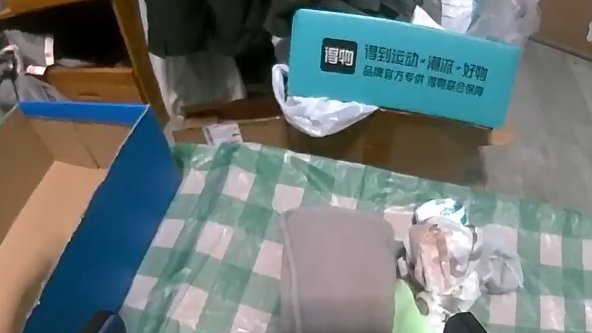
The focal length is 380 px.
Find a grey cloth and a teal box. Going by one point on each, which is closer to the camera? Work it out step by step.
Grey cloth: at (340, 262), depth ≈ 31.9 cm
Teal box: at (347, 58), depth ≈ 51.7 cm
Comparison: 31.9 < 51.7
Closer to the camera: grey cloth
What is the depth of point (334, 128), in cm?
56.8
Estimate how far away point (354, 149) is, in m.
0.66
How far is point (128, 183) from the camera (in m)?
0.32
